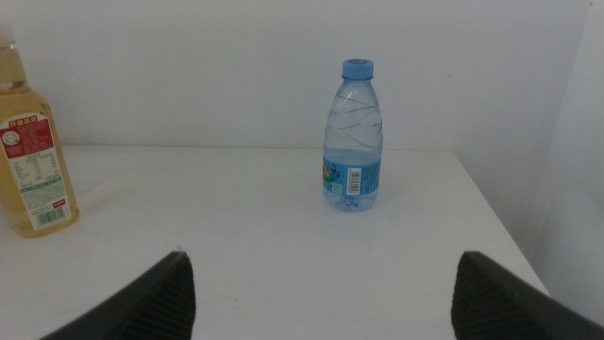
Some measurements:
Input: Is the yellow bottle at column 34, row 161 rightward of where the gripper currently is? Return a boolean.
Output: False
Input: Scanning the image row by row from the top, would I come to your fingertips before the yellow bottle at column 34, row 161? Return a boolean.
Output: False.
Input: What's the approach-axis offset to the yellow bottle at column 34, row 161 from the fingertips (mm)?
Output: Roughly 284 millimetres.
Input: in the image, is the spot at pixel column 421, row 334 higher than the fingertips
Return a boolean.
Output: False.
